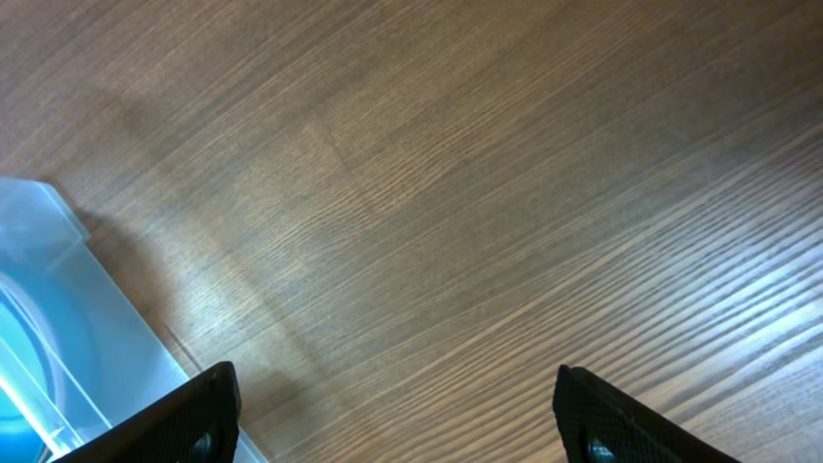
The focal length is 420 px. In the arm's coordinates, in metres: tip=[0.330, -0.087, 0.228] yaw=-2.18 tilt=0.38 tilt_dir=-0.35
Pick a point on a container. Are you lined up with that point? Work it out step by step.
Container: pixel (64, 296)
Spot straight below the gripper: (440, 255)
Offset right in the image ≈ -0.289 m
Offset up in the image ≈ -0.033 m
Image right, in the arm's axes = (cos(yaw), sin(yaw)) = (cos(-2.18), sin(-2.18)) = (-0.572, -0.820)
Image up, in the arm's axes = (-sin(yaw), cos(yaw)) = (0.820, -0.572)
Move = offset right × image right + offset up × image up = -0.289 × (-0.572, -0.820) + (-0.033) × (0.820, -0.572) = (0.138, 0.256) m
Goal = tip + move = (0.330, -0.087) + (0.138, 0.256) = (0.468, 0.169) m
Distance to move = √(0.138² + 0.256²) = 0.291 m
Lined up (within 0.02 m)? 0.291 ≥ 0.02, so no
